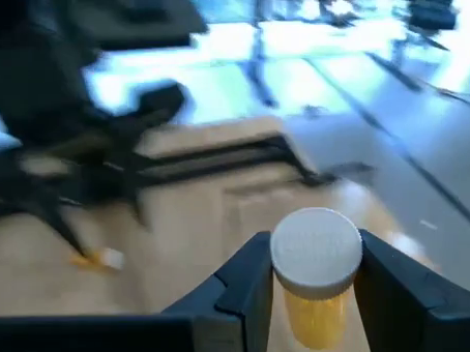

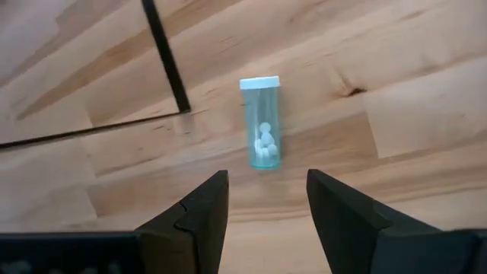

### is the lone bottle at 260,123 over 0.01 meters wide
yep

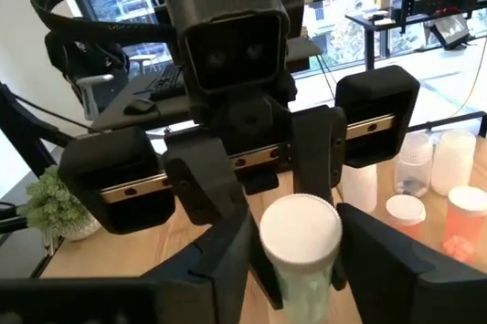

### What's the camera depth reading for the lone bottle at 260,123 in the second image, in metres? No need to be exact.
0.18

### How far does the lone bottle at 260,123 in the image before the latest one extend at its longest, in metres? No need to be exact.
0.07

